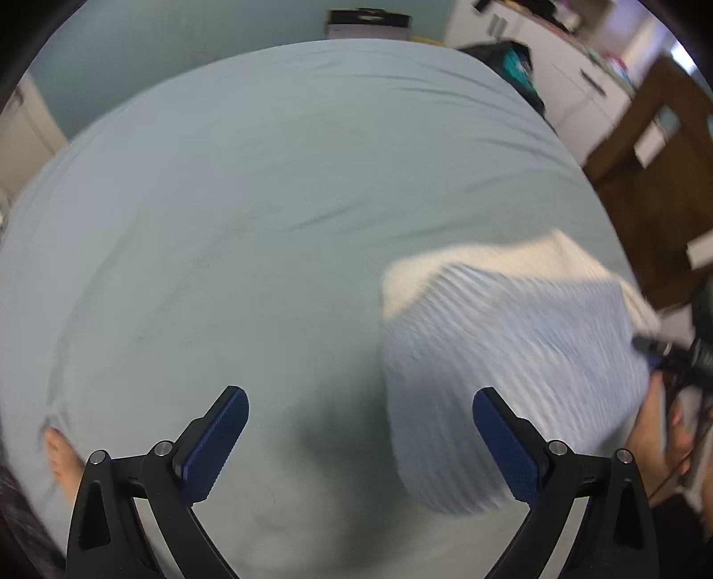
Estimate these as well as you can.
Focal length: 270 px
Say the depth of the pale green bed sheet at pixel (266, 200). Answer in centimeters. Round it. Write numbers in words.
Thirty-nine centimetres.
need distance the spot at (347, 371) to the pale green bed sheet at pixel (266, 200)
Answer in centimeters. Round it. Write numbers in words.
Twenty-eight centimetres.
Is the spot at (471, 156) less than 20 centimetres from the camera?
No.
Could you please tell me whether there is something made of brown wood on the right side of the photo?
Yes, there is something made of brown wood on the right side.
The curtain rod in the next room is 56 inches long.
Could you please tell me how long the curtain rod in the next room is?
56 inches
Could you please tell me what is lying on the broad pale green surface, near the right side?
A piece of soft light blue and cream fabric is lying on the pale green surface.
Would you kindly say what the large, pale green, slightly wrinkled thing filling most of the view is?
It is a sheet, spread out over what looks like a bed.
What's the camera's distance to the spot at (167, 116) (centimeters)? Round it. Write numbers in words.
Forty-four centimetres.
